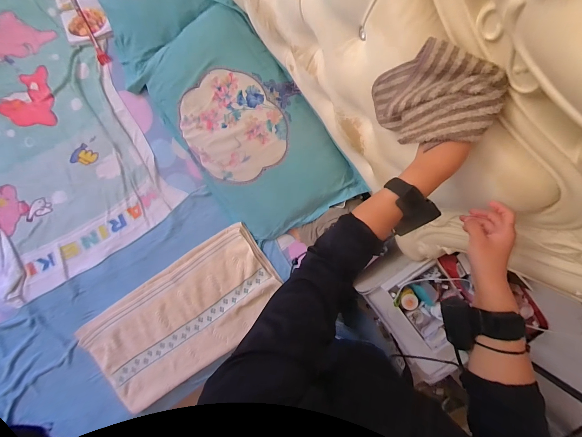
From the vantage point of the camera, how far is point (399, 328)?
3.059 ft

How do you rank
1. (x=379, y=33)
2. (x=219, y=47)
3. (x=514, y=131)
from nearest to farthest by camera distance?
1. (x=514, y=131)
2. (x=379, y=33)
3. (x=219, y=47)

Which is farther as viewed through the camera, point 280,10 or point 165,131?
point 165,131

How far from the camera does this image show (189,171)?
0.925 m

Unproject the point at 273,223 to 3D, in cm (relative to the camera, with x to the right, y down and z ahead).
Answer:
(-5.5, 1.5, 87.3)

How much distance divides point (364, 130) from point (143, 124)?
2.415 ft

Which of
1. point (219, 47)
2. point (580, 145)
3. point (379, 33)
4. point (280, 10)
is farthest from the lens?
point (219, 47)

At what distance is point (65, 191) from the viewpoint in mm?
886

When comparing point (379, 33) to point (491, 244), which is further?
point (379, 33)

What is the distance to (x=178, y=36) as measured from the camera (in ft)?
2.682

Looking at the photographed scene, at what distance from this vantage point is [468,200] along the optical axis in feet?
1.488

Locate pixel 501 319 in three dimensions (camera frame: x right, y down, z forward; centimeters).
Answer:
(27.9, 13.4, 35.5)

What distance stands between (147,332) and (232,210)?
1.691 ft

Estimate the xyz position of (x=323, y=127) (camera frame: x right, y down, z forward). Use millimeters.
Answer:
(100, -282, 834)

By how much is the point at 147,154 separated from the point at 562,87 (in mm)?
996

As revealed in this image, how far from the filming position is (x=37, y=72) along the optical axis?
856mm

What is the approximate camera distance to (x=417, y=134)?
39.3cm

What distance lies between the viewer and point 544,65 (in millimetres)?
282

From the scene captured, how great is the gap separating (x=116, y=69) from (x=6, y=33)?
307mm

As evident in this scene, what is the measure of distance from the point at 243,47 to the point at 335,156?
43.2cm

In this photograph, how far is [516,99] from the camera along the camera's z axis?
0.345 meters

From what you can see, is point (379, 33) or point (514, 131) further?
point (379, 33)

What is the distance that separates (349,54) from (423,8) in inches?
5.95
